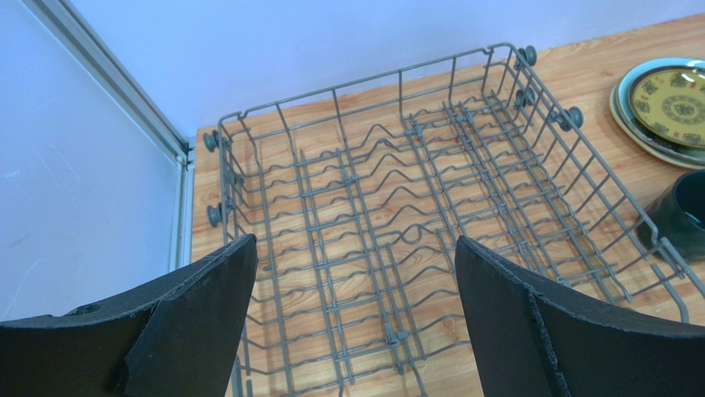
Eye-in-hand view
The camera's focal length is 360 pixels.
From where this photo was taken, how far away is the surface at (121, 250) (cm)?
About 46.1 cm

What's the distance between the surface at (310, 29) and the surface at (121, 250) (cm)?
About 40.0 cm

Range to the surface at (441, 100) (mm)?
About 601 mm

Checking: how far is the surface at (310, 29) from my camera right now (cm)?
About 52.2 cm

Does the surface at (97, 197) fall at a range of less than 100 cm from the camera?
Yes

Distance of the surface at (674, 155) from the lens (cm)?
About 46.5 cm

